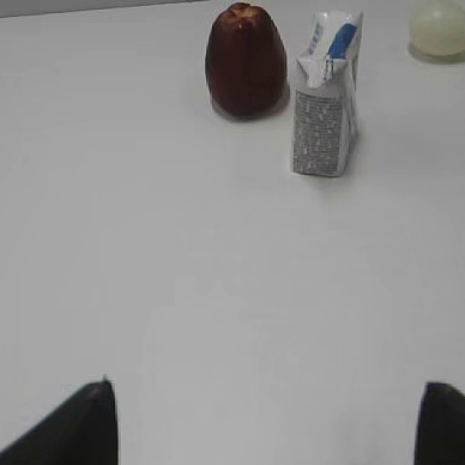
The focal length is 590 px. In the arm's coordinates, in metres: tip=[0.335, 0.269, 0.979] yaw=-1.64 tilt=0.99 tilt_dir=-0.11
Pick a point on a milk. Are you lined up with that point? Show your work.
Milk: pixel (325, 94)
Spot straight below the gripper: below the image
Offset right in the image ≈ 0.051 m
Offset up in the image ≈ 0.283 m
Image right, in the arm's axes = (cos(yaw), sin(yaw)) = (cos(-1.64), sin(-1.64)) = (-0.069, -0.998)
Image up, in the arm's axes = (-sin(yaw), cos(yaw)) = (0.998, -0.069)
Move = offset right × image right + offset up × image up = 0.051 × (-0.069, -0.998) + 0.283 × (0.998, -0.069) = (0.279, -0.070) m
Goal = tip + move = (0.335, 0.269) + (0.279, -0.070) = (0.614, 0.199) m
Length of the move = √(0.279² + (-0.070)²) = 0.288 m
Lined up (within 0.02 m)? 0.288 ≥ 0.02, so no
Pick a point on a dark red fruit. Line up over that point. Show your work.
Dark red fruit: pixel (243, 59)
Spot straight below the gripper: below the image
Offset right in the image ≈ -0.004 m
Offset up in the image ≈ 0.366 m
Image right, in the arm's axes = (cos(yaw), sin(yaw)) = (cos(-1.64), sin(-1.64)) = (-0.069, -0.998)
Image up, in the arm's axes = (-sin(yaw), cos(yaw)) = (0.998, -0.069)
Move = offset right × image right + offset up × image up = -0.004 × (-0.069, -0.998) + 0.366 × (0.998, -0.069) = (0.366, -0.021) m
Goal = tip + move = (0.335, 0.269) + (0.366, -0.021) = (0.701, 0.248) m
Length of the move = √(0.366² + (-0.021)²) = 0.367 m
Lined up before the move (within 0.02 m)? 0.367 ≥ 0.02, so no
